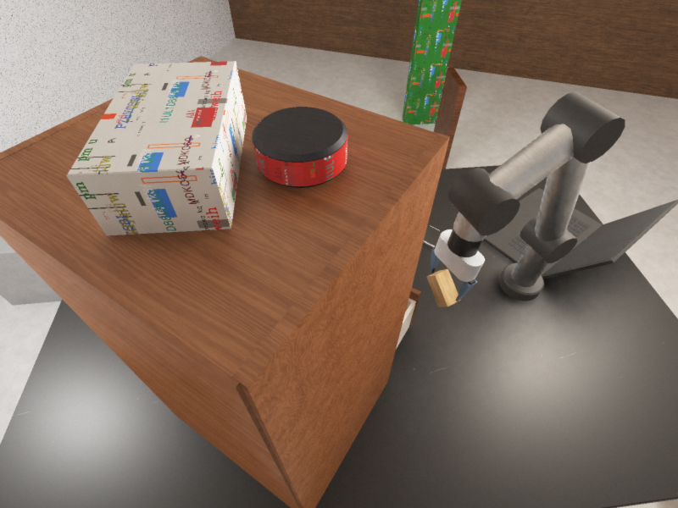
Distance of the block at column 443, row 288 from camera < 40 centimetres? No
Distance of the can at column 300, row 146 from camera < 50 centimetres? Yes
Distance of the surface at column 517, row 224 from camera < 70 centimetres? No
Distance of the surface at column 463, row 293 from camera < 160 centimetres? Yes
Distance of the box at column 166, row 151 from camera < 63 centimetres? Yes
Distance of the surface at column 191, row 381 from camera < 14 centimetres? No
